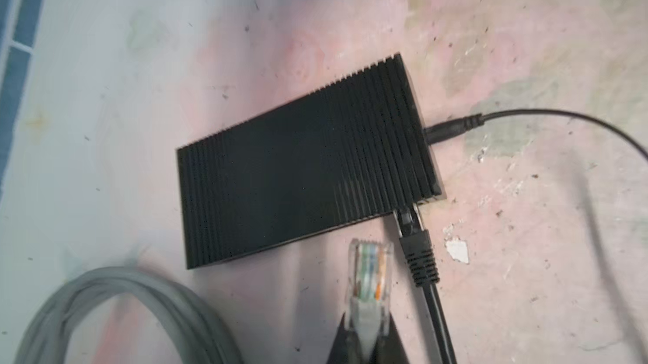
need width of the black ribbed switch at <301, 174>
Approx. 7 cm.
Along the viewing direction, how far away is the black ribbed switch at <301, 174>?
Approx. 15 cm.
What's the camera's distance to the floral counter at <546, 1>?
Approx. 15 cm.
